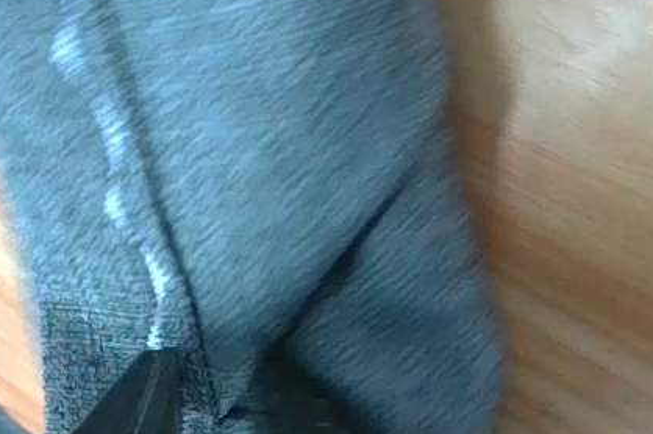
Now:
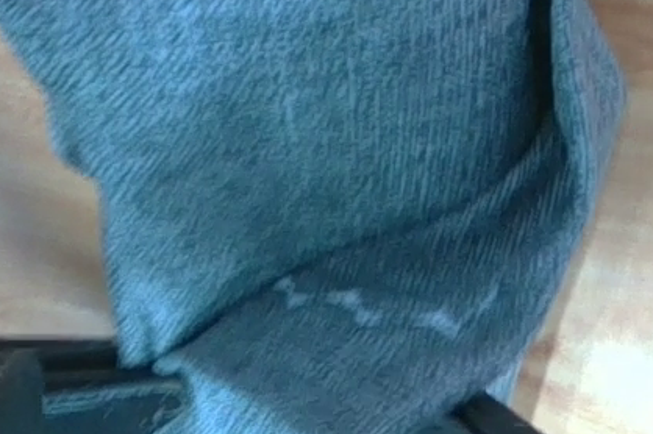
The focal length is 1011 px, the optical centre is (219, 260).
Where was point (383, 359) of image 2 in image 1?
moved
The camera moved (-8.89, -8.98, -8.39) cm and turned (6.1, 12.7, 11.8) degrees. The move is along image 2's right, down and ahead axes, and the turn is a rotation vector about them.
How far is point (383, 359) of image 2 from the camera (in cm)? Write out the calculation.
Same point in image 1: it moved, so can't triangulate
Depth by eye ~ 14.7 cm
